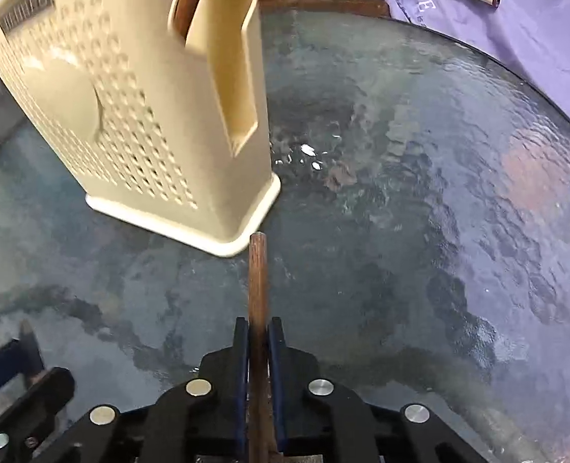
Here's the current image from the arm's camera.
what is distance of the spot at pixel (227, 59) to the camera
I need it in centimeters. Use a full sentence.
The spot at pixel (227, 59) has a depth from the camera of 10cm.
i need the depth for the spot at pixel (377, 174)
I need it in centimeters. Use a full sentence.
The range from the camera to the spot at pixel (377, 174) is 19cm.
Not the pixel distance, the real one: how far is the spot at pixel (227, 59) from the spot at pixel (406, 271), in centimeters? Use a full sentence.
The distance of the spot at pixel (227, 59) from the spot at pixel (406, 271) is about 13cm.
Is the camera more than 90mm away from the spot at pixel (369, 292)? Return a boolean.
True
